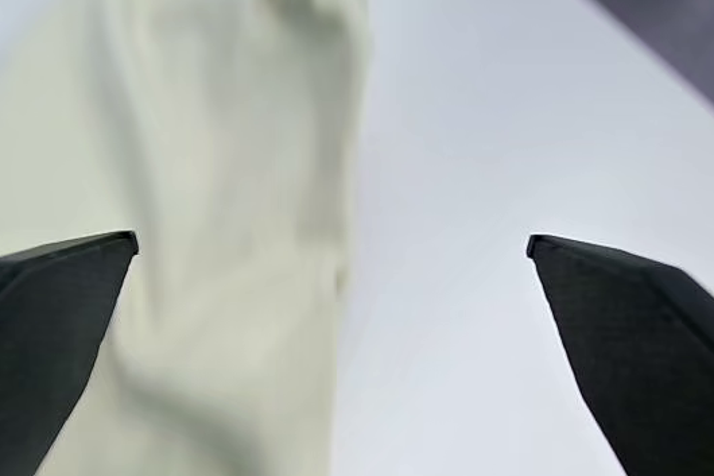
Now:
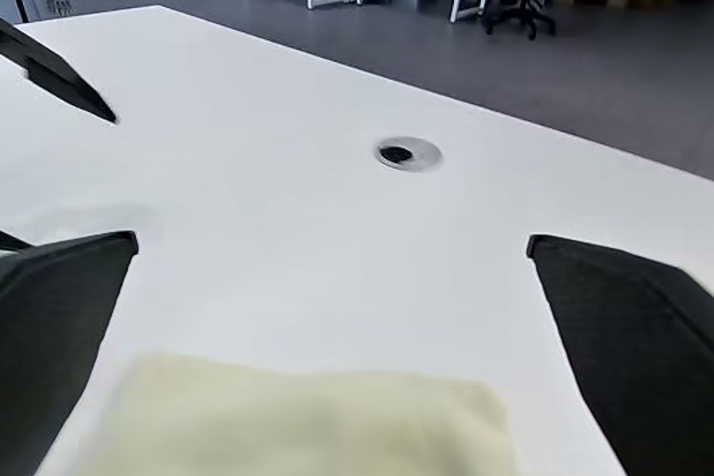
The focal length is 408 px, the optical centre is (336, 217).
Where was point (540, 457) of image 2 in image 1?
[408, 175]
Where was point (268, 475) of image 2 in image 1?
[236, 146]
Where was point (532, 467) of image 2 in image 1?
[402, 178]
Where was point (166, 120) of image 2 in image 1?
out of view
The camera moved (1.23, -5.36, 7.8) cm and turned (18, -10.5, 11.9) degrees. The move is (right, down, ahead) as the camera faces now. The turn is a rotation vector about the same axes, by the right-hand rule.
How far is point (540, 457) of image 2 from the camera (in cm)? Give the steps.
Match in image 1: (408, 175)
Lens distortion: small
With the camera's turn undone = (408, 175) rotated by (-18, 10.5, -11.9) degrees = (493, 282)
Parallax in y = 282 - 457 = -175 px
Pixels from centre = 282 - 217 = 65 px
Depth = (focal length * move down - pixels from centre * move ahead) / parallax = (408 * (-5.36) - 65 * 7.8) / (-175) = (-2186.88 - 507) / (-175) = -2693.88 / (-175) = 15.4 cm
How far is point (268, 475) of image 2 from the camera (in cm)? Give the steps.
Match in image 1: (236, 146)
Lens distortion: small
With the camera's turn undone = (236, 146) rotated by (-18, 10.5, -11.9) degrees = (314, 289)
Parallax in y = 289 - 475 = -186 px
Pixels from centre = 289 - 217 = 72 px
Depth = (focal length * move down - pixels from centre * move ahead) / parallax = (408 * (-5.36) - 72 * 7.8) / (-186) = (-2186.88 - 561.6) / (-186) = -2748.48 / (-186) = 14.8 cm
